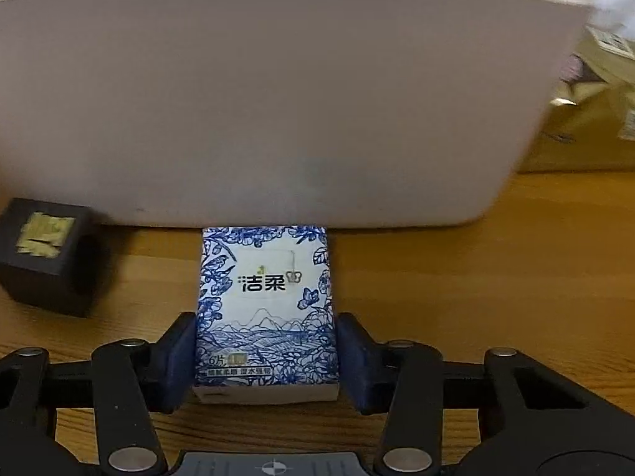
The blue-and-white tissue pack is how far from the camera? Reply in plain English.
Looking through the camera, the blue-and-white tissue pack is about 13.8 cm away.

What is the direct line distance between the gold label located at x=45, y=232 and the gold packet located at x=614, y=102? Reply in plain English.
The straight-line distance between the gold label and the gold packet is 26.6 cm.

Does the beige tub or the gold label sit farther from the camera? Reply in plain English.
Depth comparison of the beige tub and the gold label: the farther is the gold label.

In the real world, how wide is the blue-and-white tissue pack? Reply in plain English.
To grasp the blue-and-white tissue pack, the gripper must open about 4.1 cm.

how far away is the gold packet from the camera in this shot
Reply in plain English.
In this image, the depth of the gold packet is roughly 18.4 cm.

